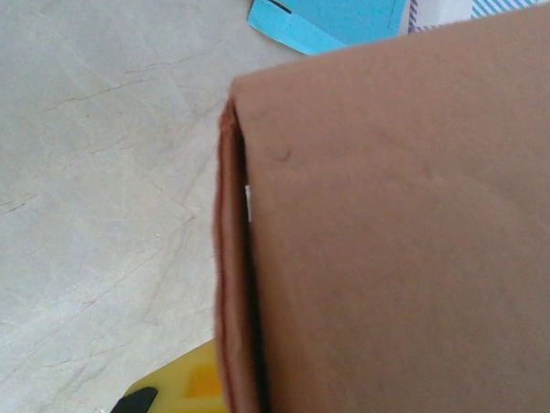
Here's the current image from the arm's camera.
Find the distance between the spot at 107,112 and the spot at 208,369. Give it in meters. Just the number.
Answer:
0.20
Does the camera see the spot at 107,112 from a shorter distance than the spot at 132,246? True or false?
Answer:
True.
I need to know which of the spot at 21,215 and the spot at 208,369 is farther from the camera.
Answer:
spot at 21,215
